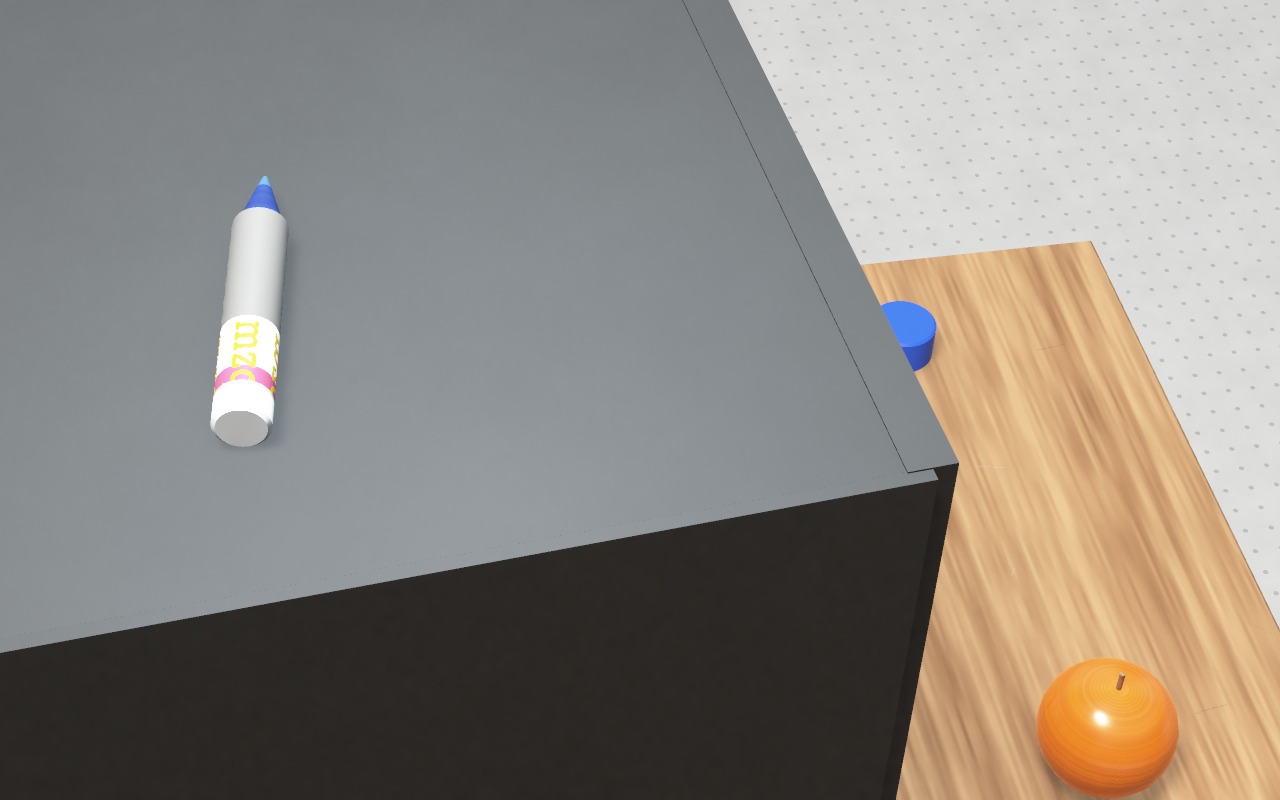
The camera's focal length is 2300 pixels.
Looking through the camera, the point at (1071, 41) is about three hundred centimetres away.
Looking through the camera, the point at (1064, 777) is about one hundred one centimetres away.
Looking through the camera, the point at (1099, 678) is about one hundred centimetres away.
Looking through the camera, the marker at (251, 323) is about fifty-five centimetres away.
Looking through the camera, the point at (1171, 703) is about one hundred one centimetres away.
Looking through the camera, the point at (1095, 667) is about one hundred one centimetres away.
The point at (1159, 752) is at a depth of ninety-nine centimetres.
